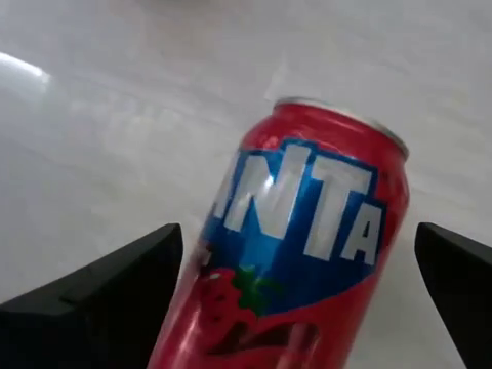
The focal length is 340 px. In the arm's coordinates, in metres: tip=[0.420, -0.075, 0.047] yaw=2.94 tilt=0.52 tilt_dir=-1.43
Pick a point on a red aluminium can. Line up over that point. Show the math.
Red aluminium can: at (284, 270)
Where the gripper would land: (302, 241)
Error right in the picture: about -0.003 m
Error up in the picture: about -0.007 m
Picture right, in the arm's axes = (cos(yaw), sin(yaw)) = (cos(2.94), sin(2.94)) = (-0.980, 0.200)
Picture up, in the arm's axes = (-sin(yaw), cos(yaw)) = (-0.200, -0.980)
Move = error right * picture right + error up * picture up = -0.003 * (-0.980, 0.200) + (-0.007) * (-0.200, -0.980) = (0.004, 0.006) m
Target = tip + move = (0.420, -0.075) + (0.004, 0.006) = (0.424, -0.069) m
Distance to move = sqrt(0.004^2 + 0.006^2) = 0.007 m
Lined up to begin with (within 0.02 m)? 0.007 < 0.02, so yes
